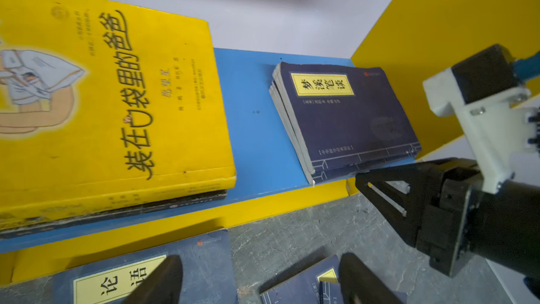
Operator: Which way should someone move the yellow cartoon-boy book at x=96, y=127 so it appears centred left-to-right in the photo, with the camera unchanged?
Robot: right
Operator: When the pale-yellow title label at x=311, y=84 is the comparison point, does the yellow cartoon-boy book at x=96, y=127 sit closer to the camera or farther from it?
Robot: closer
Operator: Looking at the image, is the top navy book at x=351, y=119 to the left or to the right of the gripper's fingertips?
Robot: right
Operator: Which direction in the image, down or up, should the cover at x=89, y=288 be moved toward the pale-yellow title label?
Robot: up
